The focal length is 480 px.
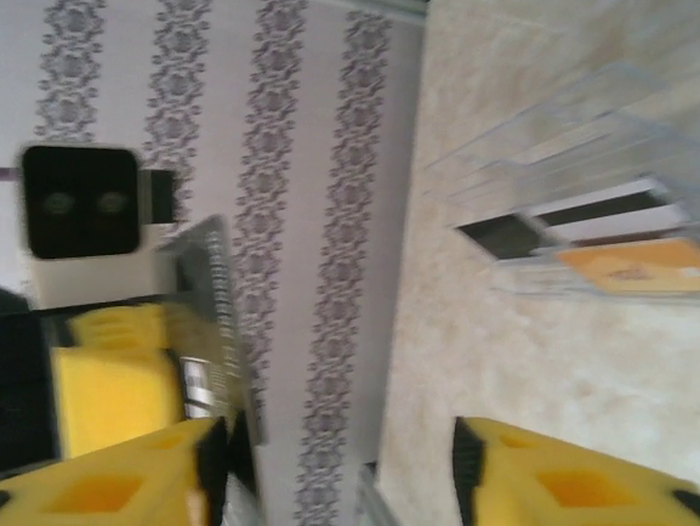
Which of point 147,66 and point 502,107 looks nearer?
point 502,107

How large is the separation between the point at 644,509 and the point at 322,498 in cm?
77.6

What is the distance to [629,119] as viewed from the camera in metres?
0.321

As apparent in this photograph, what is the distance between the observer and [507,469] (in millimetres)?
69

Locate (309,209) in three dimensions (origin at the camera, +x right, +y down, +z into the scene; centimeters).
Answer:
(-6.1, -8.1, 71.9)

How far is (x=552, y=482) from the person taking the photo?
7.1 centimetres

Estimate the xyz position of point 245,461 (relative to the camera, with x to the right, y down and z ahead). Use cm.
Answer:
(-1.9, 3.6, 8.6)

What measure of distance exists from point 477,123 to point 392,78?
0.271 metres

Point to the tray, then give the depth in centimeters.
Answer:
[521,158], 43.5 centimeters

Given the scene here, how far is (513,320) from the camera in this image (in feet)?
1.388

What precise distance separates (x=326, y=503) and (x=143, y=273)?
0.679 meters

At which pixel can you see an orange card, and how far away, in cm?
(637,267), 26.4 cm

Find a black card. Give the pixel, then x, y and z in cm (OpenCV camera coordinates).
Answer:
[575,216], at (12.8, -2.6, 27.4)

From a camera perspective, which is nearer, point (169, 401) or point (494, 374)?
point (169, 401)

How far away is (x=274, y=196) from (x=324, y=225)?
3.40 inches

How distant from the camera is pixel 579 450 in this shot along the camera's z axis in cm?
7.5

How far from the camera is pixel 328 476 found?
2.467ft

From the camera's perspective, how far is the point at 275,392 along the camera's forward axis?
72.2cm

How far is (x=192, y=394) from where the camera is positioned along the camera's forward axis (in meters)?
0.112

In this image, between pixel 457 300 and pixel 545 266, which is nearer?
pixel 545 266
